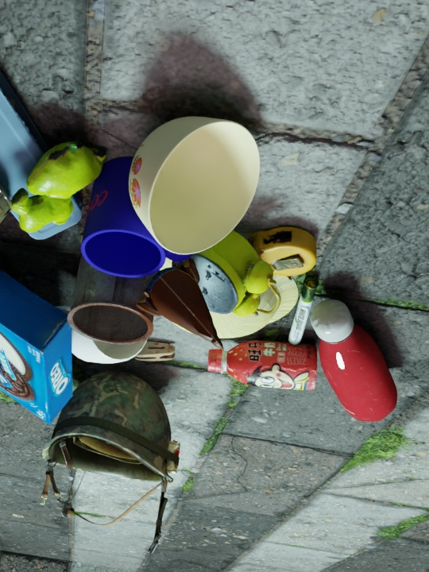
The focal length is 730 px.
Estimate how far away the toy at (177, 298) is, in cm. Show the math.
Opposite edges: (188, 259), (218, 348)
Physical size ≈ 9.2 cm
Size in the image = sqrt((218 - 188)^2 + (348 - 259)^2) = 94 px
Depth = focal length * physical size / size in the image = 730 * 9.2 / 94 = 71.4 cm
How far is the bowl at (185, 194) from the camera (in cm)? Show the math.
Opposite edges: (193, 116), (193, 254)
Physical size ≈ 11.8 cm
Size in the image = 254 - 116 = 138 px
Depth = focal length * physical size / size in the image = 730 * 11.8 / 138 = 62.4 cm
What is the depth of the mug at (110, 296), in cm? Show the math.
Opposite edges: (67, 316), (152, 316)
Physical size ≈ 9.2 cm
Size in the image = 152 - 67 = 85 px
Depth = focal length * physical size / size in the image = 730 * 9.2 / 85 = 79.0 cm
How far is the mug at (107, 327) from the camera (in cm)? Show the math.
Opposite edges: (71, 332), (152, 332)
Physical size ≈ 9.5 cm
Size in the image = 152 - 71 = 81 px
Depth = focal length * physical size / size in the image = 730 * 9.5 / 81 = 85.6 cm
